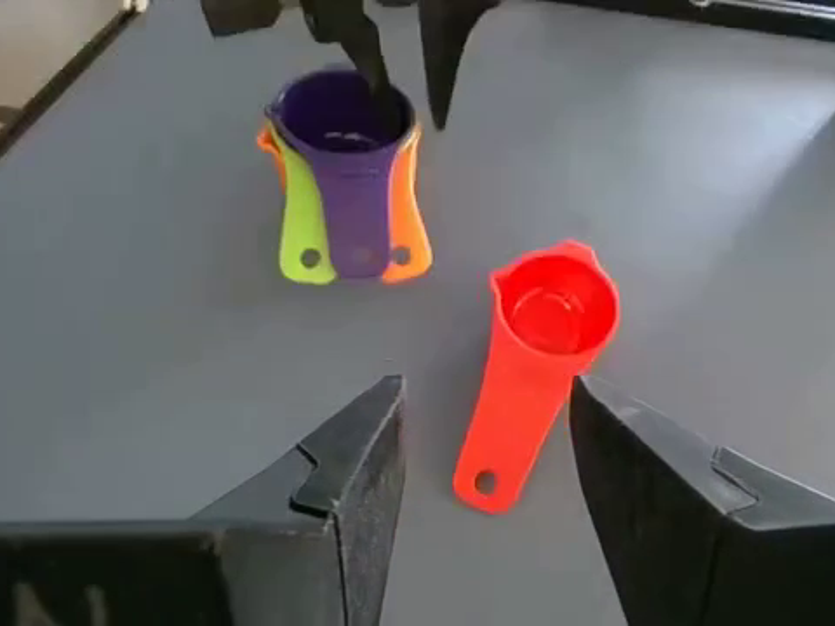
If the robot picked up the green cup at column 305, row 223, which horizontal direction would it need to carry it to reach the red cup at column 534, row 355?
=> right
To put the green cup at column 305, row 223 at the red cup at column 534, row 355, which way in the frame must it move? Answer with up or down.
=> down
